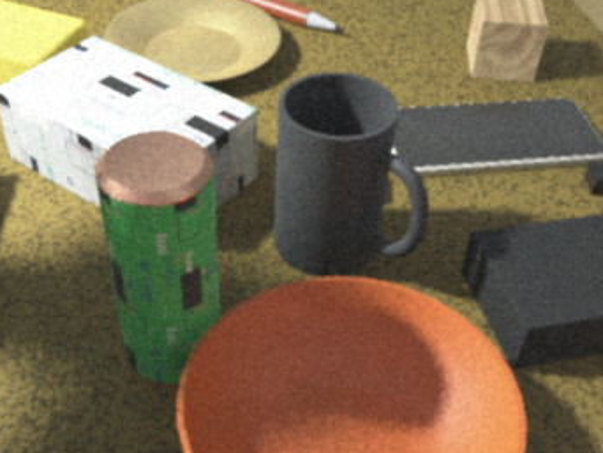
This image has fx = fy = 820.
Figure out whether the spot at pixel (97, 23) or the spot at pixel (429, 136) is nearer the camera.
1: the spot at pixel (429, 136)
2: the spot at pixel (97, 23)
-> 1
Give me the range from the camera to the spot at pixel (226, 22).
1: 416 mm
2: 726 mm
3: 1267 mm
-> 2
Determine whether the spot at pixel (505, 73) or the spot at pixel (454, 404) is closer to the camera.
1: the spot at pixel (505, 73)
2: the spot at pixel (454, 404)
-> 2
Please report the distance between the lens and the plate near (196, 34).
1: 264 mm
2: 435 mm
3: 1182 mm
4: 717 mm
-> 4
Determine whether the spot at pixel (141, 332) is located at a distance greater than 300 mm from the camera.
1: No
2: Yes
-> 2
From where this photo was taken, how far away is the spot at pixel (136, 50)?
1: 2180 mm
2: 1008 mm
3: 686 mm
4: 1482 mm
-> 3
